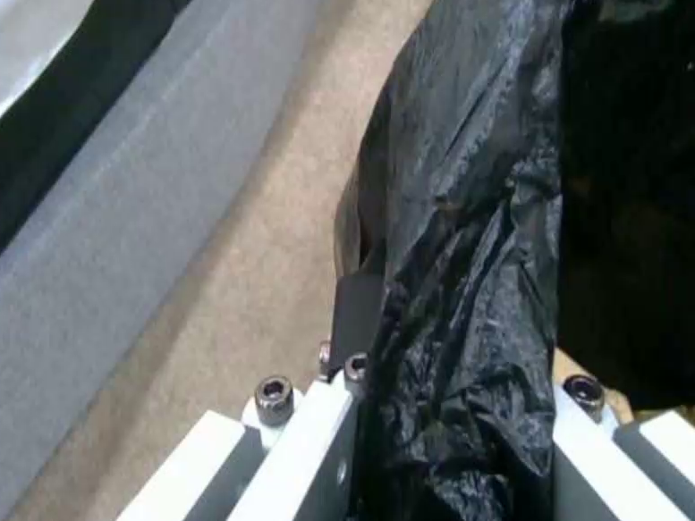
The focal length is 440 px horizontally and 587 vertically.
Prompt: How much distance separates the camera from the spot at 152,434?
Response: About 18.0 in

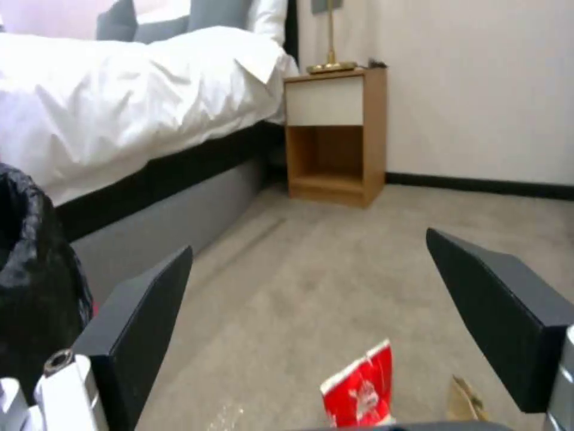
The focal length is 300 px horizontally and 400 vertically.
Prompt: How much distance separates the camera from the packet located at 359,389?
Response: About 19.0 in

